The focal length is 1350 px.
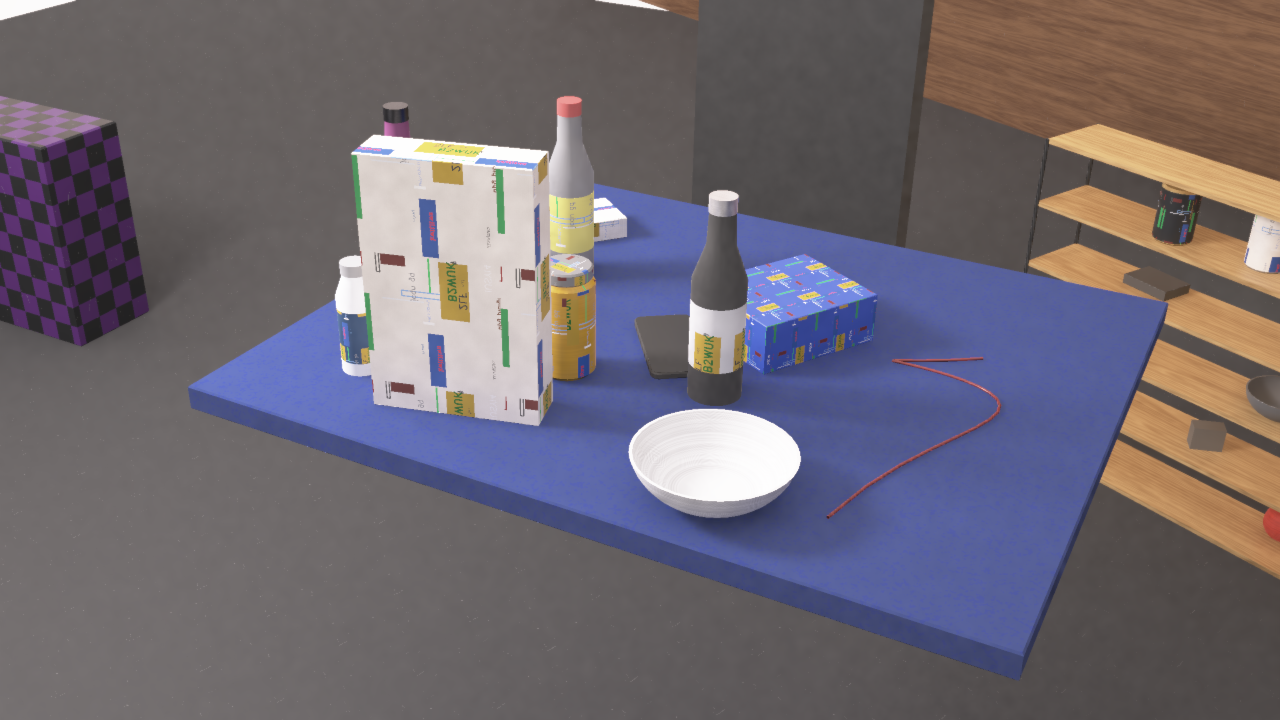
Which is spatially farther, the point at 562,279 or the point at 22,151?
the point at 22,151

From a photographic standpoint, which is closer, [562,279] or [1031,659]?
[562,279]

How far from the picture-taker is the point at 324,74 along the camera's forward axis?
5.275 m

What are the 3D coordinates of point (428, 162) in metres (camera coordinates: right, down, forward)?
(-0.204, -0.190, 1.300)

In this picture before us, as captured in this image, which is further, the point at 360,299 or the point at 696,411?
the point at 360,299

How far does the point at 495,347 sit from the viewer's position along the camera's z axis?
1381mm

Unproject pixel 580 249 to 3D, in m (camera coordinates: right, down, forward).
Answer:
(-0.075, -0.140, 1.709)

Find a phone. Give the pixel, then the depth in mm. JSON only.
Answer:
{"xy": [665, 344], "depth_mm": 1564}

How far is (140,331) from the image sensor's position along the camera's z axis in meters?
3.349

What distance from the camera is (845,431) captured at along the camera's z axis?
1.416m

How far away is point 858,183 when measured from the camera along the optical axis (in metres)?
2.933

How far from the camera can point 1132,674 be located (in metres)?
2.299

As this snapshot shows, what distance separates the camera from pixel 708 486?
131.4cm

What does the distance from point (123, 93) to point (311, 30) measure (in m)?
1.052

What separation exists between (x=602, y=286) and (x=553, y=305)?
0.272m

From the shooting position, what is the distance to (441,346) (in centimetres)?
139.5

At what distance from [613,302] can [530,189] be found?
406 mm

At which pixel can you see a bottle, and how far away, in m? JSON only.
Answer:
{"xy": [718, 309], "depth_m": 1.402}

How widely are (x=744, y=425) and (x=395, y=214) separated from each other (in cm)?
40.6
